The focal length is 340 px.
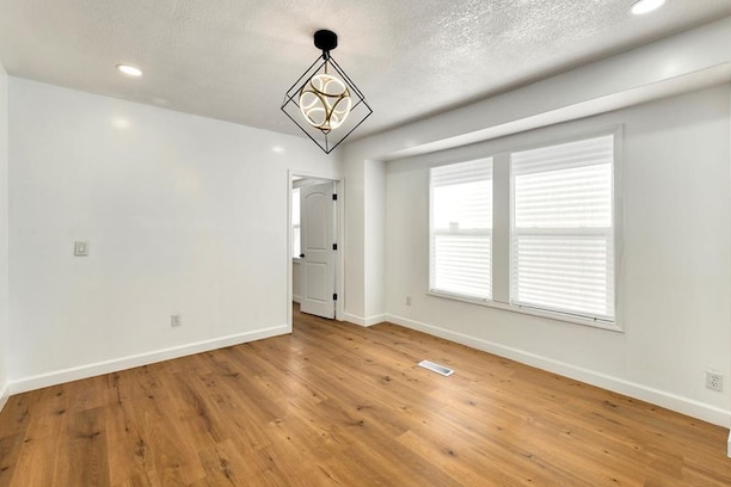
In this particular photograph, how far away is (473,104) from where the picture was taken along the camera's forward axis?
10.8 feet

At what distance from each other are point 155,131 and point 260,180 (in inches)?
44.9

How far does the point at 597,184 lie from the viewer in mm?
2866

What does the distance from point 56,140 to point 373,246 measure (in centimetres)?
339

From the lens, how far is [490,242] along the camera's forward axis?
3.68 m

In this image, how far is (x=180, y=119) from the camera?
3.52 meters

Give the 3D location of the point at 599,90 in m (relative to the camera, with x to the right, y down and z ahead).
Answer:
(1.69, -1.11, 2.48)

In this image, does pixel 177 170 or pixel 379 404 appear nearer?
pixel 379 404

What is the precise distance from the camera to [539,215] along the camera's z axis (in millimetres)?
3248

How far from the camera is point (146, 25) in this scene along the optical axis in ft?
6.71

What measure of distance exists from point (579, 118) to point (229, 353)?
4.02 m

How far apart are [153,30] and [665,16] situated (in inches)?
119

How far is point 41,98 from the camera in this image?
9.19 ft

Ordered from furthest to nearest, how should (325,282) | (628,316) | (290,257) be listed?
1. (325,282)
2. (290,257)
3. (628,316)

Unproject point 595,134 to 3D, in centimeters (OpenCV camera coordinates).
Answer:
(191, -91, 285)

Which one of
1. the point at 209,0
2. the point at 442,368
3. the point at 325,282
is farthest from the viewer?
the point at 325,282

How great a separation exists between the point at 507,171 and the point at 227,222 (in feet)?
9.97

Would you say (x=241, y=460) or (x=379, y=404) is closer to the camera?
(x=241, y=460)

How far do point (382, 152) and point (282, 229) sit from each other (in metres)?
1.58

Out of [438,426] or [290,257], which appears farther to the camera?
[290,257]

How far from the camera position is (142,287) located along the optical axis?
10.9 feet

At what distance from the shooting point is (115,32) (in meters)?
2.11

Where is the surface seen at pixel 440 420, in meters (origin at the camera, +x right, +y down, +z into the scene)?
(0.51, 1.21, 2.34)
